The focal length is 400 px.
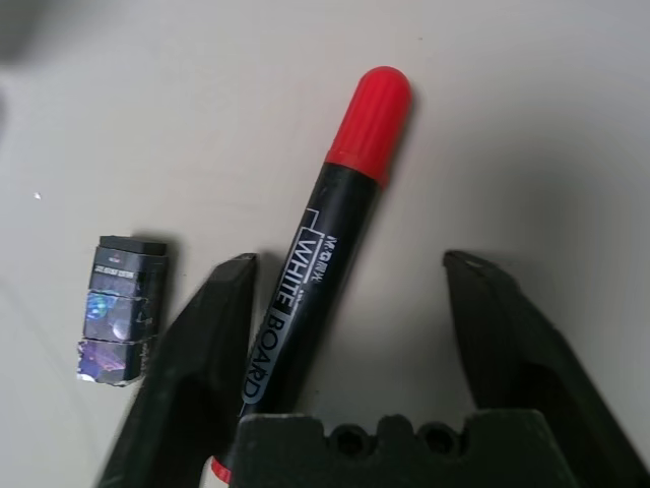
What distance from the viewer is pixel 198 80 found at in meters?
0.126

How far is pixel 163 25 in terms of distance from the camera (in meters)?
0.128

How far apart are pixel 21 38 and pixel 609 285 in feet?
0.664

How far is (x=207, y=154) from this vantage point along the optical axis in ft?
0.411

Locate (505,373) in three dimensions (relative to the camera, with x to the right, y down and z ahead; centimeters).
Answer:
(3.9, 2.6, 8.2)

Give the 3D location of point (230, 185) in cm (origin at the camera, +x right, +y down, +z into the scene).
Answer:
(-2.7, -1.8, 12.4)

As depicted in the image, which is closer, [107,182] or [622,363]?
[622,363]

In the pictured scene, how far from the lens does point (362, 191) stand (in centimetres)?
11.0

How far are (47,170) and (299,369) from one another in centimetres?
10.6

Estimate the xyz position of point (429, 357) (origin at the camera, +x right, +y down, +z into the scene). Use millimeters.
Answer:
(32, 33, 117)

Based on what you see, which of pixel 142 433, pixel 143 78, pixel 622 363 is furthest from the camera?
pixel 143 78

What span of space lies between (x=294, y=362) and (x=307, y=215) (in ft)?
0.133

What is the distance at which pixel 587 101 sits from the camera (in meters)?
0.111

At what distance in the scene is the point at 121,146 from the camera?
13.0 centimetres

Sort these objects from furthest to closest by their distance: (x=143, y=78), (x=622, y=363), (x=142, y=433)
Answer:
(x=143, y=78) → (x=622, y=363) → (x=142, y=433)

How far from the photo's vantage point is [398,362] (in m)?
0.118

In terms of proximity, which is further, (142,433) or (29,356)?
(29,356)

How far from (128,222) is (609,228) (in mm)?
144

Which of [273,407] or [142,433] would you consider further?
[273,407]

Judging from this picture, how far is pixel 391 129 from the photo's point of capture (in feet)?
0.367

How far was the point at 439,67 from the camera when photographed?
0.116 meters
